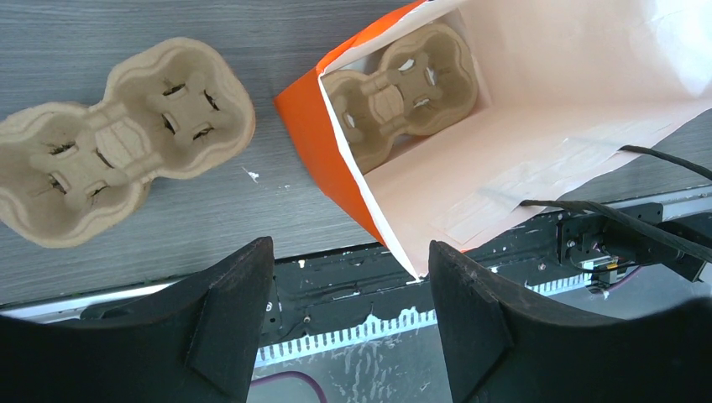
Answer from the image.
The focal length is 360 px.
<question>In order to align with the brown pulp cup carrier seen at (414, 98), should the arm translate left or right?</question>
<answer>right</answer>
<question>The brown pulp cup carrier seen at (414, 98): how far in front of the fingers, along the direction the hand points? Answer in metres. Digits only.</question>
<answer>0.295</answer>
